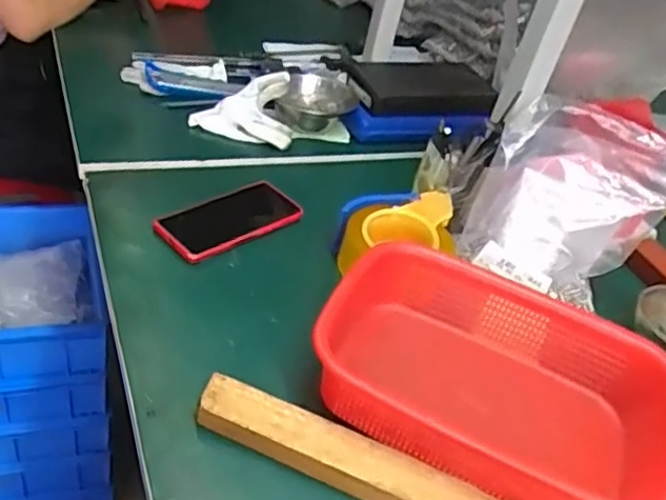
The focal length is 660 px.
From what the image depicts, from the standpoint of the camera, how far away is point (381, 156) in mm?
924

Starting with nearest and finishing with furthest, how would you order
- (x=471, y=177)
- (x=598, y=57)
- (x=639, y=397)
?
(x=639, y=397), (x=471, y=177), (x=598, y=57)

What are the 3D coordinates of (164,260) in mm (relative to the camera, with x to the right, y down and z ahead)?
(-178, 11, 665)

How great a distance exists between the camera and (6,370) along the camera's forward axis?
0.858 metres

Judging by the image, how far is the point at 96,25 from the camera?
3.764 feet

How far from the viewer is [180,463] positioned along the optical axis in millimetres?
491

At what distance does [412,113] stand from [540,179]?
0.254 m

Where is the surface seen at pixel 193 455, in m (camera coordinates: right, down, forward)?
(-0.113, 0.163, 0.501)

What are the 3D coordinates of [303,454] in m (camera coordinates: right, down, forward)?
(-0.025, 0.157, 0.498)

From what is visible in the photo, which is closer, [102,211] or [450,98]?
[102,211]

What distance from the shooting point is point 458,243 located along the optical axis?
75.5 centimetres

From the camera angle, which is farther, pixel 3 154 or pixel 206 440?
pixel 3 154

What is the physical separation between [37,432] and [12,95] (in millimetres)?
596

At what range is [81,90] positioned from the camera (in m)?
1.068

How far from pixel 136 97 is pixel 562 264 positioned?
625mm

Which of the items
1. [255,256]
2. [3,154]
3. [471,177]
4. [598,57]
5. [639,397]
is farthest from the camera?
[3,154]

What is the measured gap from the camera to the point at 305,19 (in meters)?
1.382

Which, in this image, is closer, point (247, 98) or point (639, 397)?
point (639, 397)

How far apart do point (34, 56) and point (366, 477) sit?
921 mm

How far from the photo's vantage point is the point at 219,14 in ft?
4.291

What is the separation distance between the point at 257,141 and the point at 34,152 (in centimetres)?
54.3

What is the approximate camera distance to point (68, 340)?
854 millimetres

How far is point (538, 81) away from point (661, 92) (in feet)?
1.421
